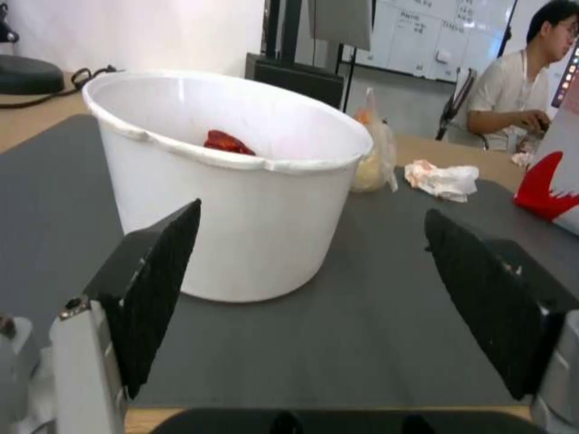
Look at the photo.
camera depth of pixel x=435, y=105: 309.3 centimeters
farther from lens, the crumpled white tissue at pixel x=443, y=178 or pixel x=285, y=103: the crumpled white tissue at pixel x=443, y=178
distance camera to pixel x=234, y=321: 19.8 centimeters
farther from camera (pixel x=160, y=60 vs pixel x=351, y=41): pixel x=351, y=41
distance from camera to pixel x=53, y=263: 20.2 centimeters
